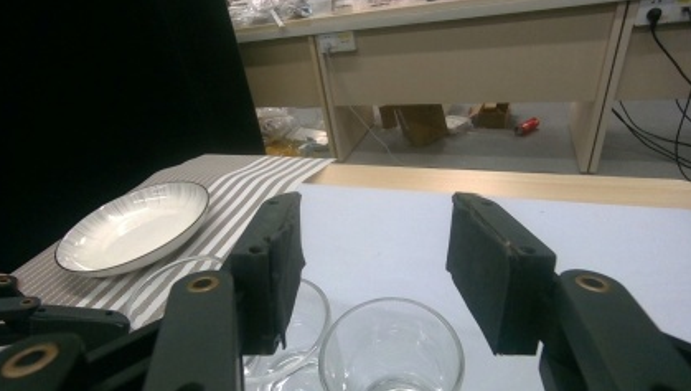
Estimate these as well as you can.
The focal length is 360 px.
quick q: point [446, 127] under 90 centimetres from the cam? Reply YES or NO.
NO
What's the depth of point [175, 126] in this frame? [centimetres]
140.8 centimetres
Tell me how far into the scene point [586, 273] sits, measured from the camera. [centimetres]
6.8 centimetres
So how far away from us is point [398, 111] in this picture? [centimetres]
202.9 centimetres
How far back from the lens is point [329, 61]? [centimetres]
173.4 centimetres
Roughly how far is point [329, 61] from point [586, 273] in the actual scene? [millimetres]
1797 millimetres
